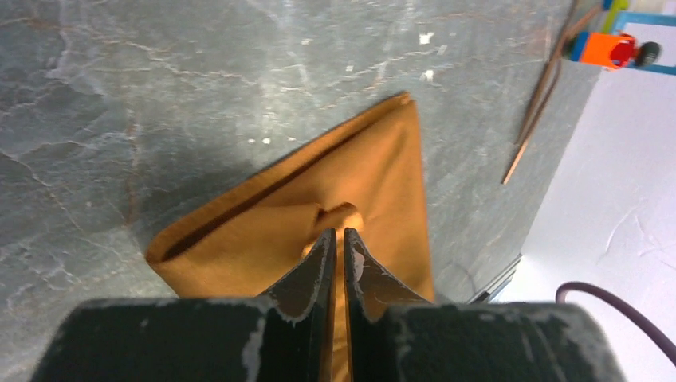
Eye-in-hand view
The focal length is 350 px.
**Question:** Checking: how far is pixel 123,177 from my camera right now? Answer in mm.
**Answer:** Its depth is about 113 mm.

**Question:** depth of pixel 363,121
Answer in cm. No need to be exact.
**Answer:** Looks like 19 cm.

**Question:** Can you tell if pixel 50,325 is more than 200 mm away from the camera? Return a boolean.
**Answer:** false

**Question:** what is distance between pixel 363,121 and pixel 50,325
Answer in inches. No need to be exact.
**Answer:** I get 6 in.

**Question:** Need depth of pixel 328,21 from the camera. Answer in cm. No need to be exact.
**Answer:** Looks like 15 cm.

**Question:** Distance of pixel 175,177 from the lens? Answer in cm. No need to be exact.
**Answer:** It's 13 cm away.

